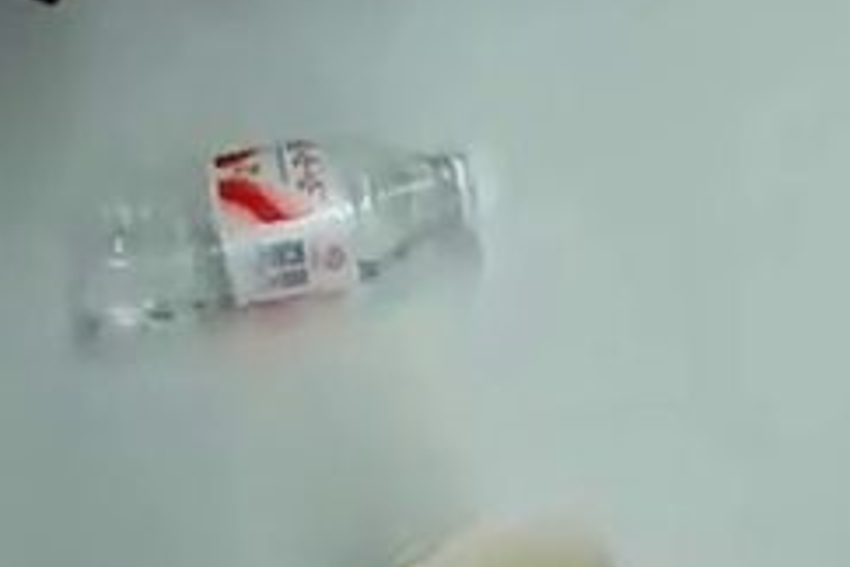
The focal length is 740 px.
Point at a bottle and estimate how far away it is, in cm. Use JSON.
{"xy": [278, 222], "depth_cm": 27.1}
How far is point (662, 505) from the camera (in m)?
0.258
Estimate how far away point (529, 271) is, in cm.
31.8
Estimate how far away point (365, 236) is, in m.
0.286
